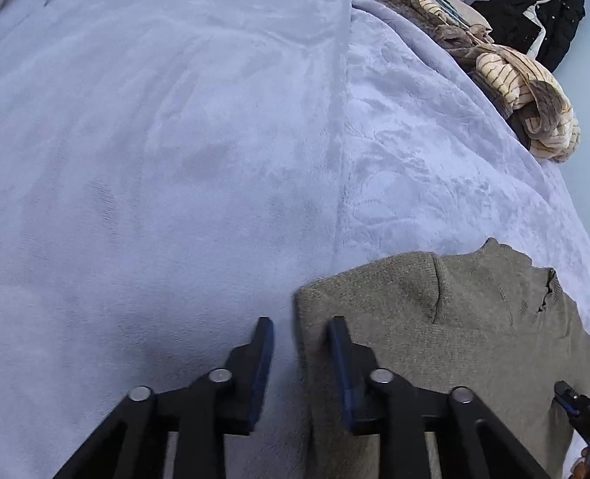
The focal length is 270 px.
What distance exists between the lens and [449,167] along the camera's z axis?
21.3cm

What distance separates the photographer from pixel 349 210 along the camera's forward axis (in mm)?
173

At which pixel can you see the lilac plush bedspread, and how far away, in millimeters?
(147,155), 136 millimeters

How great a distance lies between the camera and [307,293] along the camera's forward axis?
0.133 meters

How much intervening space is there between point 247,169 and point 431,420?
0.500 feet

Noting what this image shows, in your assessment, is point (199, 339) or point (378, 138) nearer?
point (199, 339)

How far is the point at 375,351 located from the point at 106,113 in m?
0.221

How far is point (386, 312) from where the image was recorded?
0.146 m

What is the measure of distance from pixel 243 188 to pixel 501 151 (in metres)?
0.348

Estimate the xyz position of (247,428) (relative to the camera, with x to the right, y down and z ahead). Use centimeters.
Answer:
(-1.4, 5.4, 6.3)

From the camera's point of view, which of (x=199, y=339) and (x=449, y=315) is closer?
(x=199, y=339)

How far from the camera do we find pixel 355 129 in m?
0.203

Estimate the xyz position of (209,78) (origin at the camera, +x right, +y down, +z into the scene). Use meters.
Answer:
(-0.065, -0.122, 0.169)

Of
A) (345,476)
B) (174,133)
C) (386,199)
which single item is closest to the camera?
(345,476)

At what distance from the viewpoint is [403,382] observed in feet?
0.231

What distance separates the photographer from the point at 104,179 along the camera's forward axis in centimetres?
12.1

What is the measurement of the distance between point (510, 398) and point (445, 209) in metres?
0.184

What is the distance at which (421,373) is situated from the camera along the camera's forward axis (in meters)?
0.131
